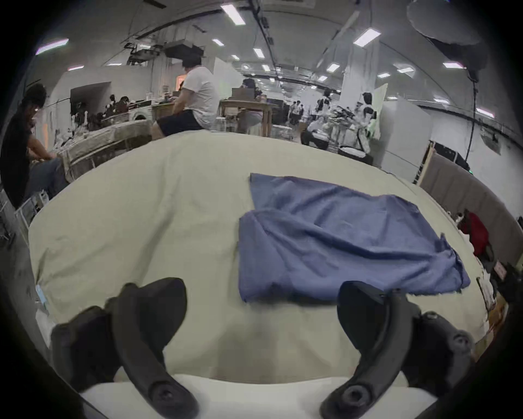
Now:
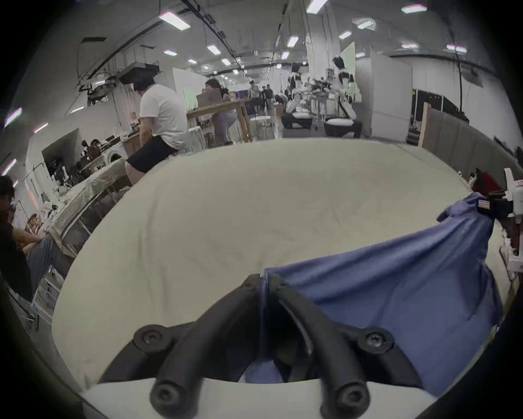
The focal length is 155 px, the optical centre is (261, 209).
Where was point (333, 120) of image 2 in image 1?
[348, 149]
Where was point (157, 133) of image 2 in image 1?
[189, 107]
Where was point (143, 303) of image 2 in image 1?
[150, 200]
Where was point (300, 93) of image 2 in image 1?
[325, 116]
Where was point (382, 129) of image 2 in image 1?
[390, 168]
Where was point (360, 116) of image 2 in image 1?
[373, 151]
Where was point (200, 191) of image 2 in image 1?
[222, 153]
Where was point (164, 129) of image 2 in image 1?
[197, 106]
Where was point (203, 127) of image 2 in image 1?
[227, 120]
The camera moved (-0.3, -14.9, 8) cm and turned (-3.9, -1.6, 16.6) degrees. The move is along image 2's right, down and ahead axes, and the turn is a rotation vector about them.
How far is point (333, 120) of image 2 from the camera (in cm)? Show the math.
Match in image 1: (348, 149)
Lens distortion: too large to triangulate
Depth ≈ 228.5 cm
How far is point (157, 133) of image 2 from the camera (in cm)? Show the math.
Match in image 1: (189, 107)
Lens distortion: too large to triangulate
Depth ≈ 100.6 cm
